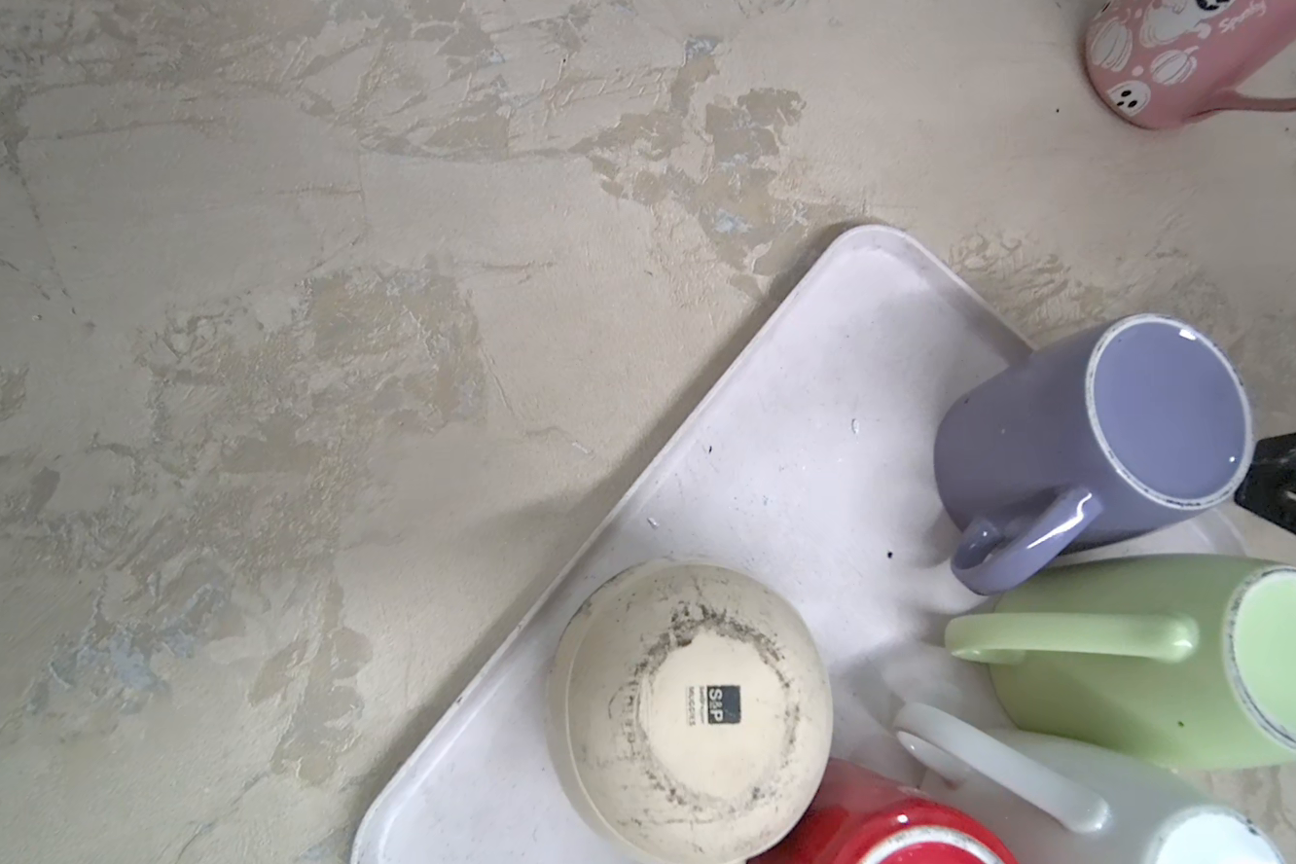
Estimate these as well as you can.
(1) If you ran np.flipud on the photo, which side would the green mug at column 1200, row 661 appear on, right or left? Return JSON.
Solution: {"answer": "right"}
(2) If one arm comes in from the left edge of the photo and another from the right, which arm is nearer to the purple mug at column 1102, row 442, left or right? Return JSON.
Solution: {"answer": "right"}
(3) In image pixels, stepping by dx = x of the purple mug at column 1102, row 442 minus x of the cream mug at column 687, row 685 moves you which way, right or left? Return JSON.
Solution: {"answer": "right"}
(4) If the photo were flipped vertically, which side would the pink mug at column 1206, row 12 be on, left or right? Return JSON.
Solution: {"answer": "right"}
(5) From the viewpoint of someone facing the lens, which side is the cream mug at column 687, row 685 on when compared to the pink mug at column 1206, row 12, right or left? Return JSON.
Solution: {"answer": "right"}
